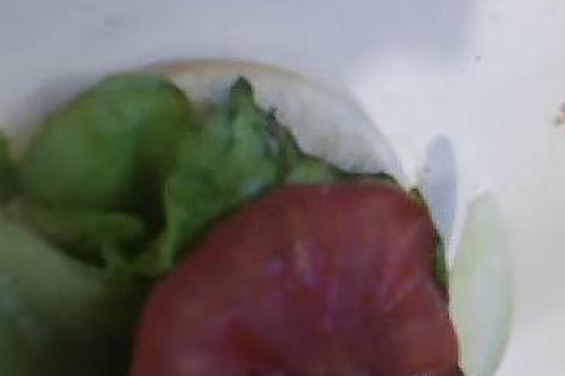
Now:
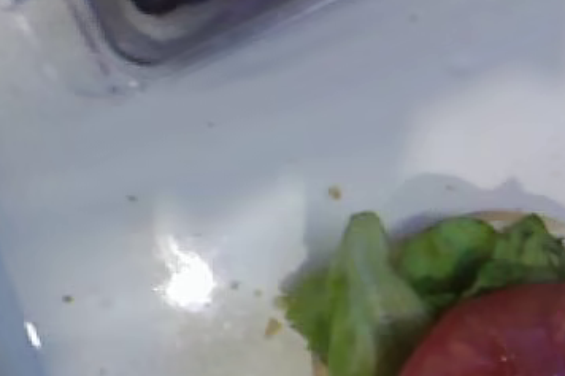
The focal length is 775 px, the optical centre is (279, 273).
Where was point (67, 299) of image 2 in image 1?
out of view
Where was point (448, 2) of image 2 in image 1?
out of view
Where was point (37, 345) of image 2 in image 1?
out of view
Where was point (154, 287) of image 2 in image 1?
out of view
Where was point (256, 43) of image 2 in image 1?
out of view
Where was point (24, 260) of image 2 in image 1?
out of view
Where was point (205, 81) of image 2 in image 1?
out of view
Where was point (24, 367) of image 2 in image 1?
out of view
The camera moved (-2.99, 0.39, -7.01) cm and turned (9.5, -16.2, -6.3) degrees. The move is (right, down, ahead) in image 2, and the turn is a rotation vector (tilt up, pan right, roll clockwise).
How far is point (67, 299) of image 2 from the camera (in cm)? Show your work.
In image 1: out of view, so can't triangulate
Depth ≈ 19.1 cm
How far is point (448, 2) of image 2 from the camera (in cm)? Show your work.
In image 1: out of view, so can't triangulate
Depth ≈ 17.9 cm
